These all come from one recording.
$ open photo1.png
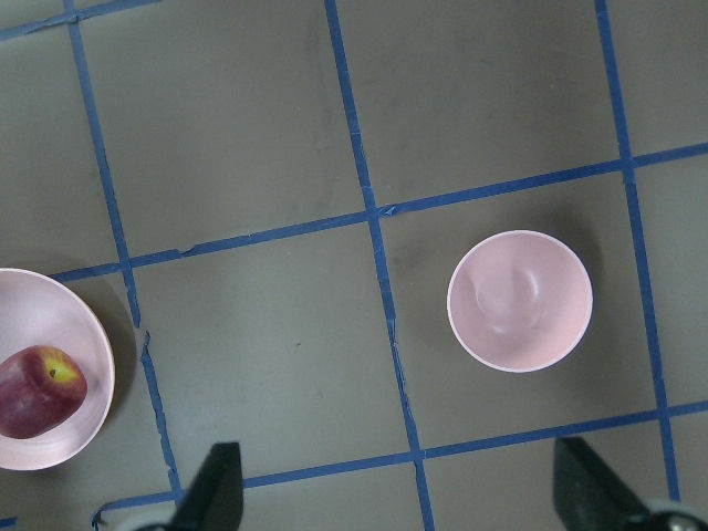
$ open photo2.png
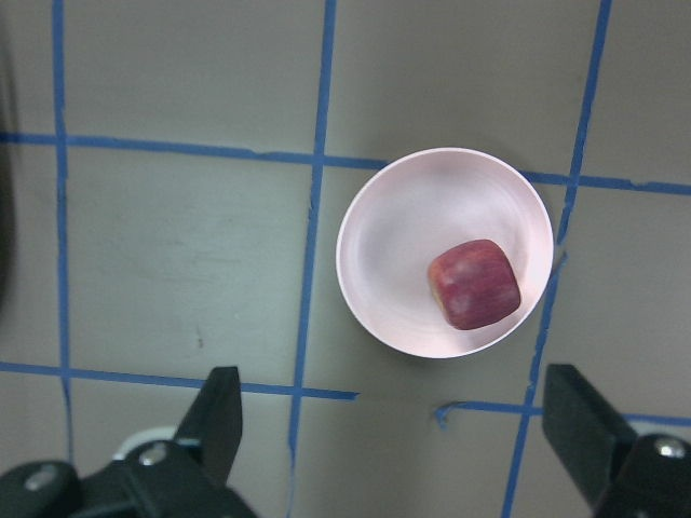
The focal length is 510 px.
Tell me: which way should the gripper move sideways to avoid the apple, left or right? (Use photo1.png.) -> right
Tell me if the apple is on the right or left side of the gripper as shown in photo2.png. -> right
